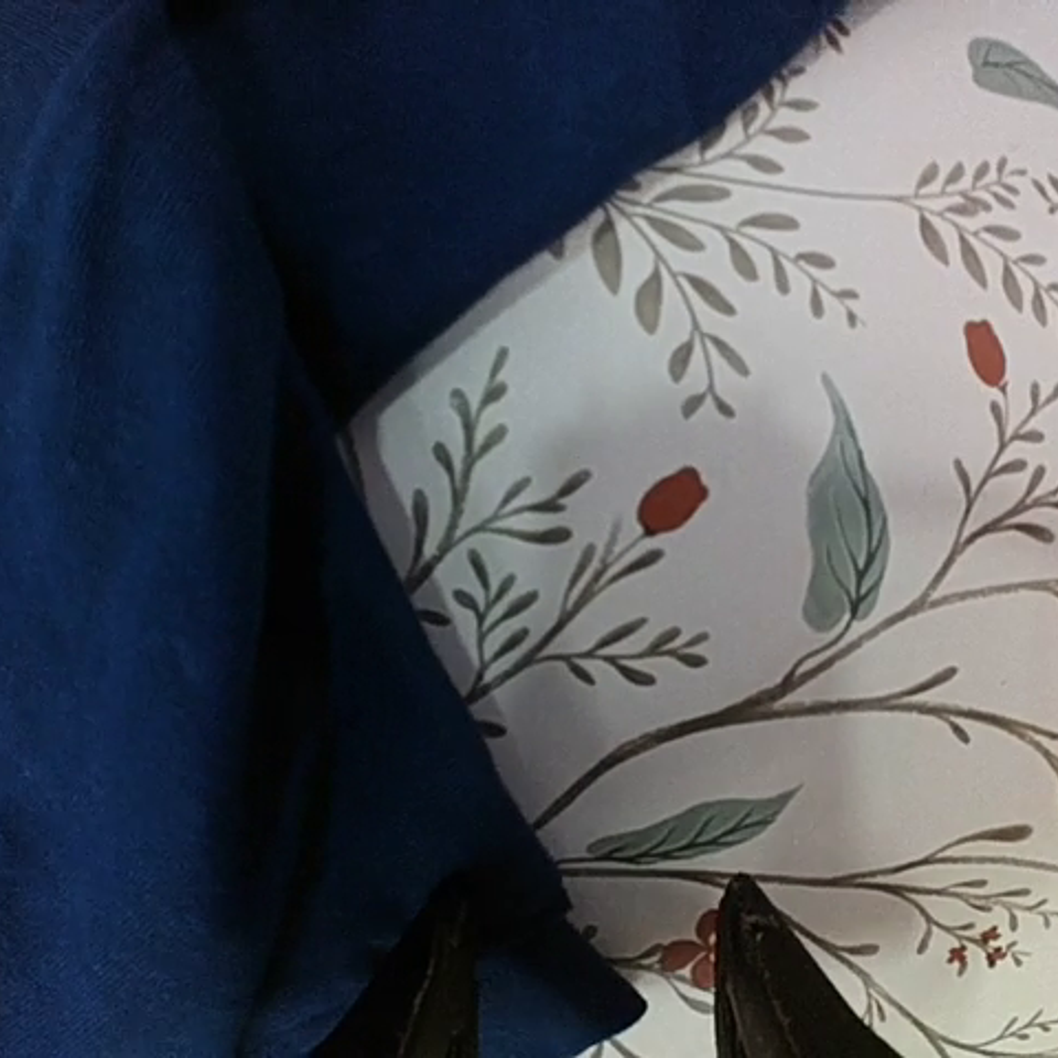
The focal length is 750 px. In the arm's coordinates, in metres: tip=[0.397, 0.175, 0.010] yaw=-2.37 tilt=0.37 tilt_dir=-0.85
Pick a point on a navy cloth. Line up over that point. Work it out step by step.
Navy cloth: at (186, 772)
Going straight down, the gripper lands at: (593, 888)
Offset right in the image ≈ -0.048 m
Offset up in the image ≈ 0.025 m
Image right, in the arm's axes = (cos(yaw), sin(yaw)) = (cos(-2.37), sin(-2.37)) = (-0.717, -0.697)
Image up, in the arm's axes = (-sin(yaw), cos(yaw)) = (0.697, -0.717)
Move = offset right × image right + offset up × image up = -0.048 × (-0.717, -0.697) + 0.025 × (0.697, -0.717) = (0.052, 0.016) m
Target = tip + move = (0.397, 0.175) + (0.052, 0.016) = (0.449, 0.191) m
Length of the move = √(0.052² + 0.016²) = 0.054 m
Lined up before moving (within 0.02 m)? 0.054 ≥ 0.02, so no
